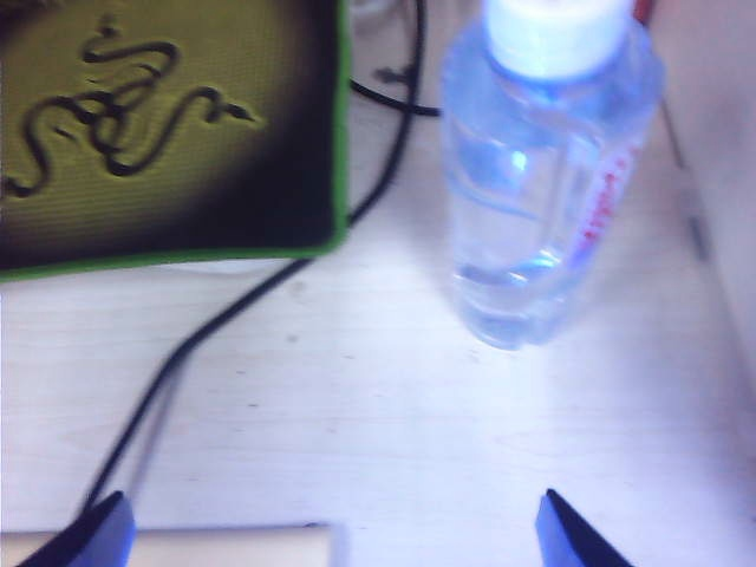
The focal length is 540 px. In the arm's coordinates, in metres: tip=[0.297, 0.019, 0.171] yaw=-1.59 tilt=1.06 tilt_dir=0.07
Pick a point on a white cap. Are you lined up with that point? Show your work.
White cap: pixel (555, 28)
Spot straight below the gripper: (422, 546)
Offset right in the picture ≈ 0.047 m
Offset up in the picture ≈ 0.088 m
Picture right, in the arm's axes = (cos(yaw), sin(yaw)) = (cos(-1.59), sin(-1.59)) = (-0.019, -1.000)
Picture up, in the arm's axes = (-sin(yaw), cos(yaw)) = (1.000, -0.019)
Move = offset right × picture right + offset up × picture up = 0.047 × (-0.019, -1.000) + 0.088 × (1.000, -0.019) = (0.087, -0.049) m
New position = tip + move = (0.297, 0.019) + (0.087, -0.049) = (0.384, -0.030) m
Distance to move = √(0.087² + (-0.049)²) = 0.100 m
Lined up (within 0.02 m)? 0.100 ≥ 0.02, so no
